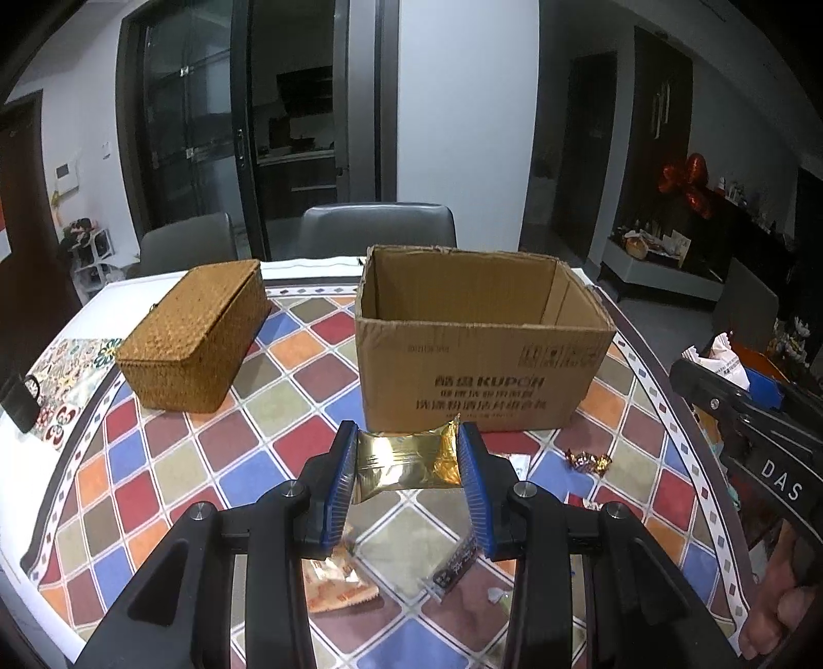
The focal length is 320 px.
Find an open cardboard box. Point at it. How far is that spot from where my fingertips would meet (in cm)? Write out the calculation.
Where the fingertips would meet: at (407, 432), depth: about 13.1 cm
Open cardboard box: at (479, 355), depth: about 25.2 cm
Ahead = object depth - fingertip depth = 25.2 - 13.1 = 12.1 cm
Right of the fingertips: about 5.8 cm
Down from the fingertips: about -3.0 cm
Distance = sqrt(ahead^2 + right^2 + down^2) = sqrt(12.1^2 + 5.8^2 + (-3.0)^2) = 13.7 cm
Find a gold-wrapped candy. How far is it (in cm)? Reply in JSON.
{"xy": [589, 459], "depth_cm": 28.0}
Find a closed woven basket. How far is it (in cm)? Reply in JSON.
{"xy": [196, 335], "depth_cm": 31.4}
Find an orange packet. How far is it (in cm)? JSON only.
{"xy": [337, 584], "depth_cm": 18.7}
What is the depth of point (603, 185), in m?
2.025
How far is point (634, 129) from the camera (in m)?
1.437
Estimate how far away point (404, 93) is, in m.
0.968
